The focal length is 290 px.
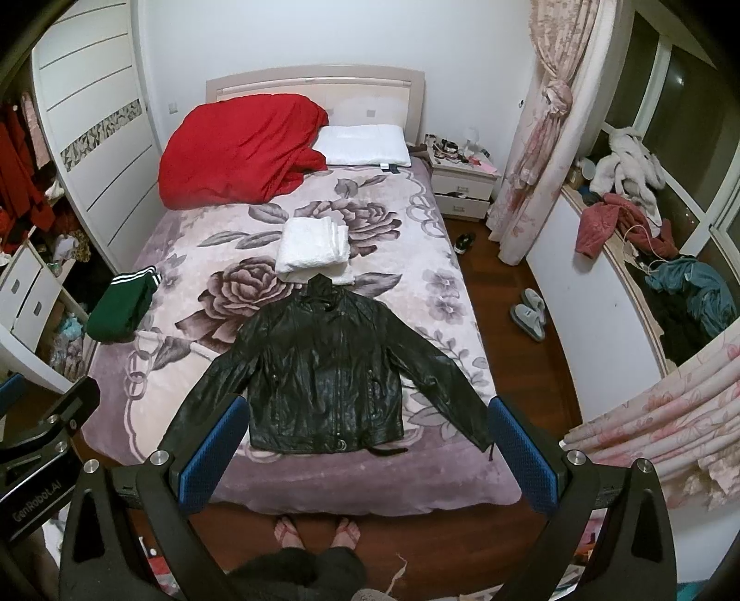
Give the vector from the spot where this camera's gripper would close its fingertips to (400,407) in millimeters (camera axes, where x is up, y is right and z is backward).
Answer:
(-214, 81, -626)

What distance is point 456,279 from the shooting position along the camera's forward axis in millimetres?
1060

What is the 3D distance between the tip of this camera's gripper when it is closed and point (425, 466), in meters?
0.671

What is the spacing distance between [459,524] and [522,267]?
5.739 ft

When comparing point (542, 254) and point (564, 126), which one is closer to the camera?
point (564, 126)

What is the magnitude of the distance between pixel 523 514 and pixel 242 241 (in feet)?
5.833

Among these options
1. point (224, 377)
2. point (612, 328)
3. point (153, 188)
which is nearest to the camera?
point (224, 377)

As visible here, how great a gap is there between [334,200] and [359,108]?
32.99 inches

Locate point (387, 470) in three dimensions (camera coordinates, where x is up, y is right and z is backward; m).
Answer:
(-0.400, 0.044, -0.665)

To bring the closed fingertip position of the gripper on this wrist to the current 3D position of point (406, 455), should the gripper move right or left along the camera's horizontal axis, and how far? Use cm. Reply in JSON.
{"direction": "right", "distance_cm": 9.4}

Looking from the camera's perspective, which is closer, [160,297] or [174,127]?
[160,297]

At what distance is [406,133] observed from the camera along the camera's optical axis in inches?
65.72

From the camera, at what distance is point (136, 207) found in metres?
1.415

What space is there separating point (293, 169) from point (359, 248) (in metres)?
0.634

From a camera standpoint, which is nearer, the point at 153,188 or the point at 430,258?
the point at 430,258

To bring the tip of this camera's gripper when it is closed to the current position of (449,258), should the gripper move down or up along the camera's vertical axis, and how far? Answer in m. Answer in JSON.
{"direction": "up", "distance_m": 0.278}

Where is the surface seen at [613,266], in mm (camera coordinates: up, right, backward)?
(251, 1202, -1012)

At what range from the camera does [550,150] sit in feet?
3.746

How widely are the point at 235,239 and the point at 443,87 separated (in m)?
1.637

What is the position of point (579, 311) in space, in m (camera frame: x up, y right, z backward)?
(0.033, 1.189, -1.305)

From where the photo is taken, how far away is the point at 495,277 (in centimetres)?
180.5

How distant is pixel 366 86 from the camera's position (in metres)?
1.359

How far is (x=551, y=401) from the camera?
4.421ft

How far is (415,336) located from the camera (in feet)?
2.892

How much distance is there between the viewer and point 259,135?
45.05 inches

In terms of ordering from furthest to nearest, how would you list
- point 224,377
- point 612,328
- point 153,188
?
1. point 153,188
2. point 612,328
3. point 224,377

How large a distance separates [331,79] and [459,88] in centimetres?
85.5
